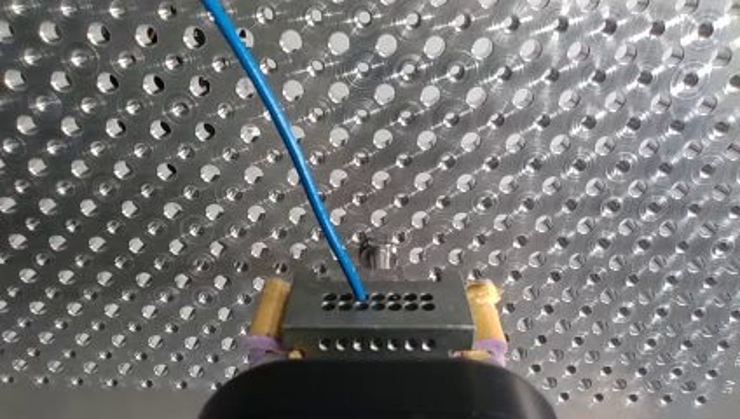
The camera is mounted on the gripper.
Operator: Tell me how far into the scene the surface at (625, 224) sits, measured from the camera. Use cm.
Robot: 26 centimetres
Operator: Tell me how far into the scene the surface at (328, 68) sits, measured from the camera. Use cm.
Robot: 22 centimetres
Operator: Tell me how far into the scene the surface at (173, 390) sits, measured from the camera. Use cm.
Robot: 31 centimetres
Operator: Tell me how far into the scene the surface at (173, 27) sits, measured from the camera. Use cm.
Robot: 22 centimetres
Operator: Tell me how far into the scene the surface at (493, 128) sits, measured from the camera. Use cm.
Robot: 24 centimetres
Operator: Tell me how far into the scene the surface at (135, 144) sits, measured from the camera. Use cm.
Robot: 24 centimetres
